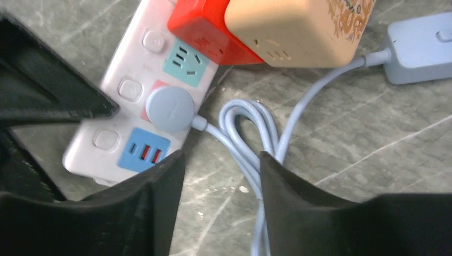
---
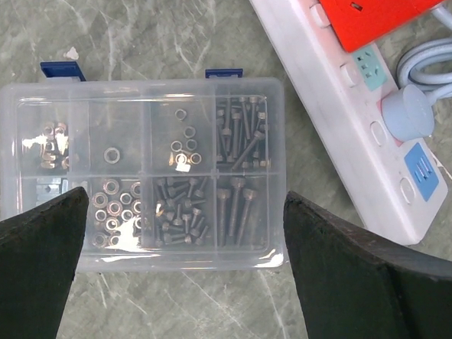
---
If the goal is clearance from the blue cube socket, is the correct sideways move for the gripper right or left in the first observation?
right
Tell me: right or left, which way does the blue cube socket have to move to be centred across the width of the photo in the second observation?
left
